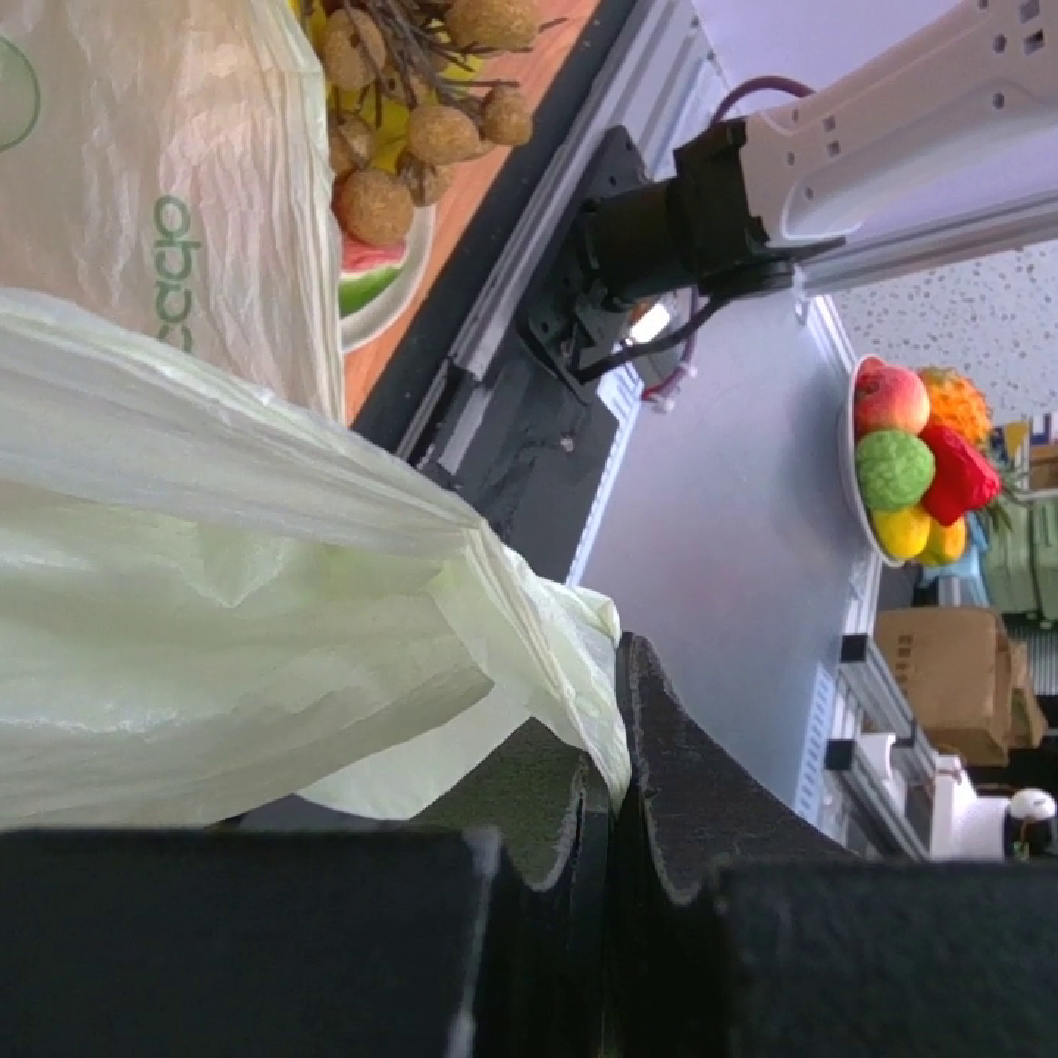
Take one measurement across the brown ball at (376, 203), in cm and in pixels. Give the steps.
True size ≈ 2.6 cm
Edges: (362, 241), (387, 174)
Size in pixels = √((387 − 362)² + (241 − 174)²) = 72 px
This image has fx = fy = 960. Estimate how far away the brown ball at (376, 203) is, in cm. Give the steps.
Depth = focal length × true size / size in pixels = 960 × 2.6 / 72 = 34.7 cm
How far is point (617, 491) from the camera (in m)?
0.575
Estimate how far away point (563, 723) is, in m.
0.107
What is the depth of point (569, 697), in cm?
11.4
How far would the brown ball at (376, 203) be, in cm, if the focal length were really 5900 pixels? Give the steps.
Depth = focal length × true size / size in pixels = 5900 × 2.6 / 72 = 213.1 cm
